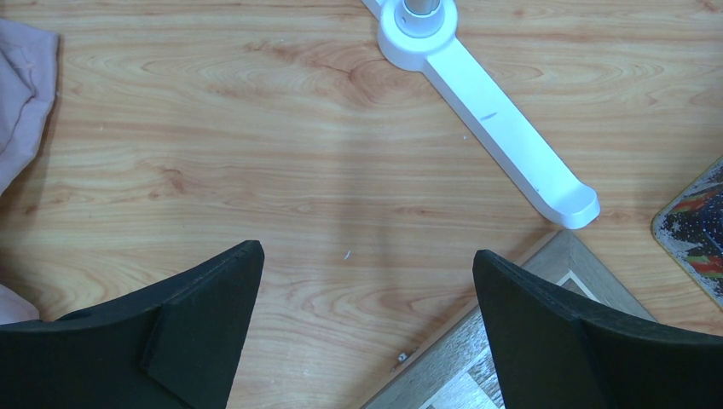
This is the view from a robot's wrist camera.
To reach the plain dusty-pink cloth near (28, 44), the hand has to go left.
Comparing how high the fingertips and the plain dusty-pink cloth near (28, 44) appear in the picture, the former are lower.
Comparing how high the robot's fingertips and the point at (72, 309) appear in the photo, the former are higher.
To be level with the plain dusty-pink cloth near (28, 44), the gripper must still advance 201 mm.
